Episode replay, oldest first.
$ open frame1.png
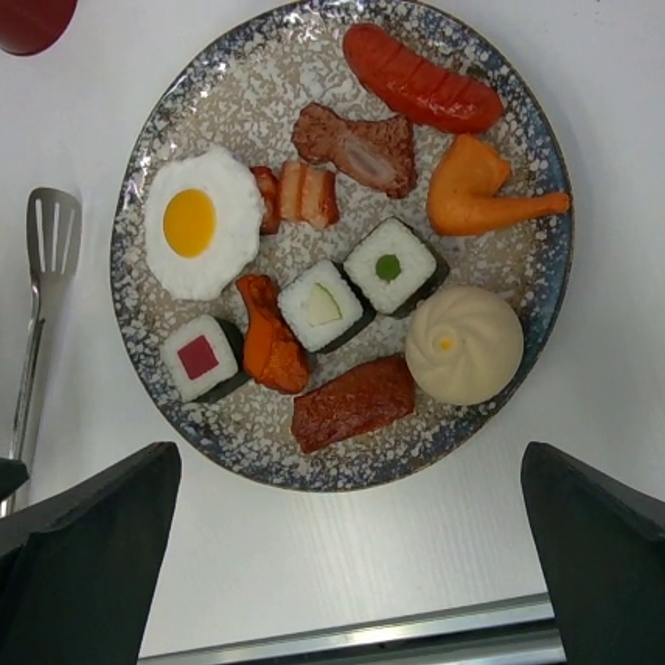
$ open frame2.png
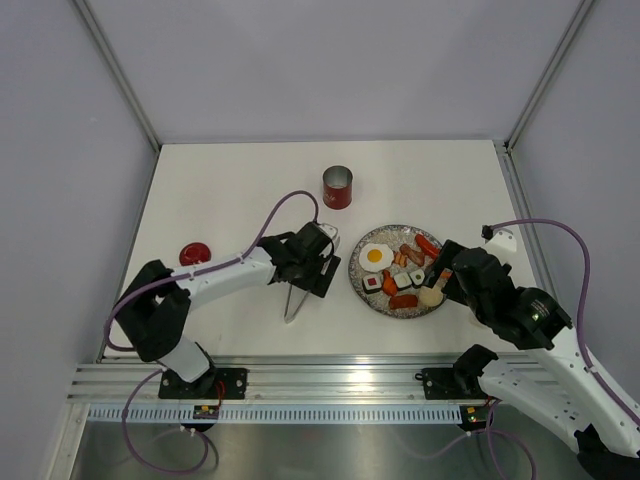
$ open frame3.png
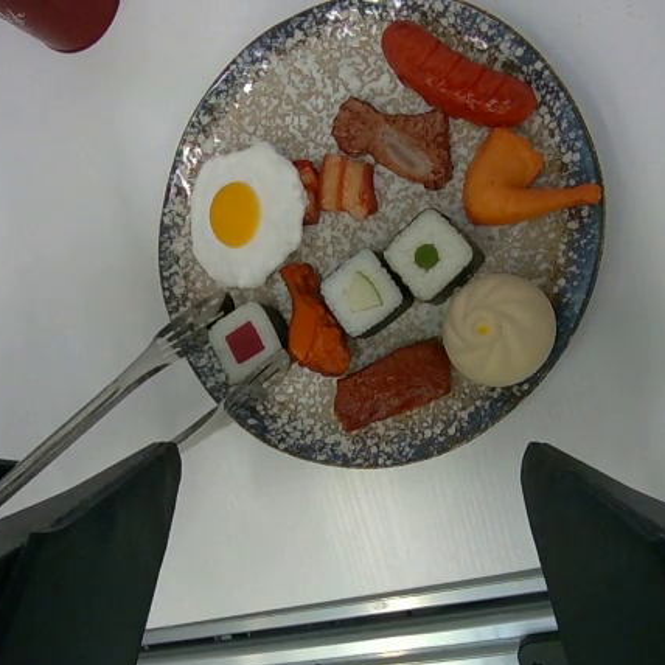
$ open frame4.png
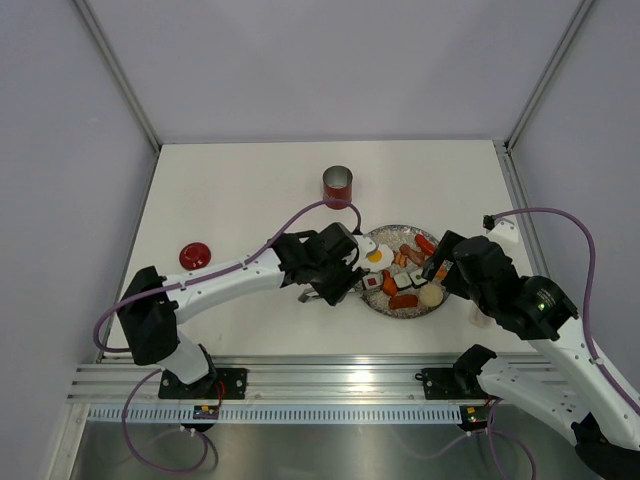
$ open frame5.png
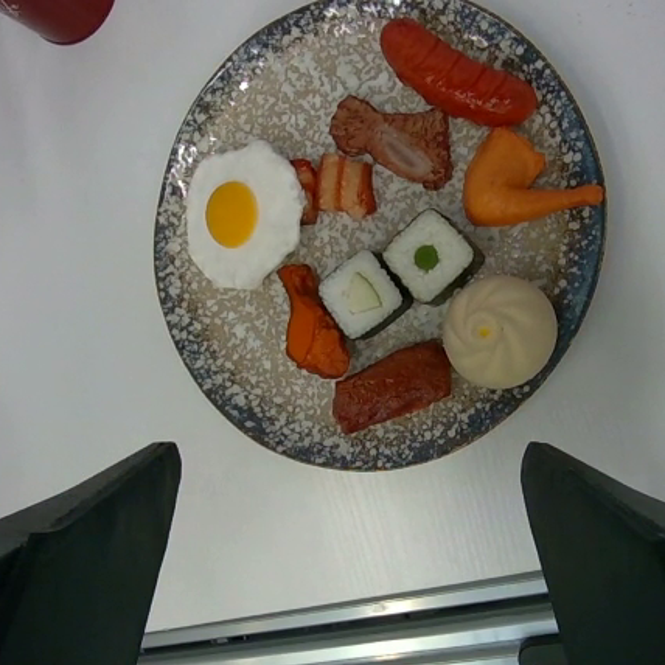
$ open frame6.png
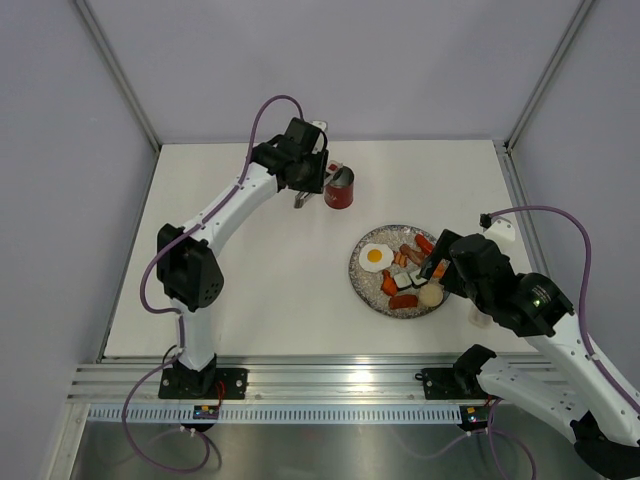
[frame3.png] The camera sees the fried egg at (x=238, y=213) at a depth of 37.2 centimetres.
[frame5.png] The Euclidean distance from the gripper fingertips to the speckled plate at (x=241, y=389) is 25.1 centimetres.
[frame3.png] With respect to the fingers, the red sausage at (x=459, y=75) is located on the right.
